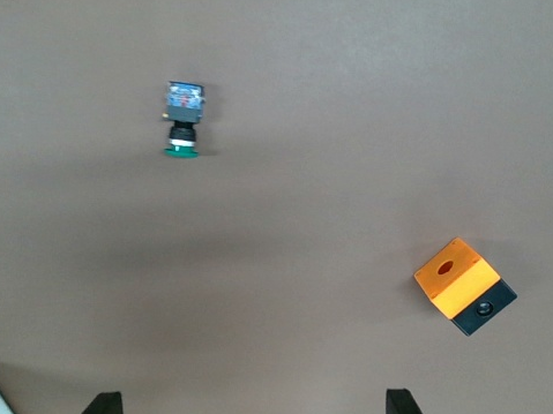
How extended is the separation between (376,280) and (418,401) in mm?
197

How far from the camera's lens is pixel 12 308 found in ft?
1.87

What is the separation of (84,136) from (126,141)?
47 mm

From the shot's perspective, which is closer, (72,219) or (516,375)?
(72,219)

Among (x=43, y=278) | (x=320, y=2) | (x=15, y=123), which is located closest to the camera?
(x=320, y=2)

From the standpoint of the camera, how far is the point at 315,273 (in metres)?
0.55

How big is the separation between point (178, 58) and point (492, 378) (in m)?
0.57

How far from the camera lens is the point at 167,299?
56.4 cm

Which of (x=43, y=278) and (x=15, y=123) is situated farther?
(x=43, y=278)

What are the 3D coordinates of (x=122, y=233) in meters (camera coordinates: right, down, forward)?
(-0.186, 0.033, 0.543)

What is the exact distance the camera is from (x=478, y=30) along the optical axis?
0.48 meters

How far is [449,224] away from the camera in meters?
0.53

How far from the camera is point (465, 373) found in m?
0.58

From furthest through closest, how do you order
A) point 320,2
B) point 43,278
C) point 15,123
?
point 43,278 > point 15,123 > point 320,2

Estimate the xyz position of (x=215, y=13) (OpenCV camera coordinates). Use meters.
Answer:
(-0.064, -0.202, 0.480)

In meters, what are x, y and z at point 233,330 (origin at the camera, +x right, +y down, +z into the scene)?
(-0.055, 0.161, 0.573)

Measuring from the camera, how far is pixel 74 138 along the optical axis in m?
0.52

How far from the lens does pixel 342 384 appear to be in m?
0.59

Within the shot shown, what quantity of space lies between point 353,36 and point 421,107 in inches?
4.24

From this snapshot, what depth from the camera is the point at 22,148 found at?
519 mm

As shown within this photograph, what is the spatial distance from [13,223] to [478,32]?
57.4 centimetres

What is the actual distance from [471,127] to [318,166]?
0.18m

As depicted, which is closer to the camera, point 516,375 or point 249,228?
point 249,228
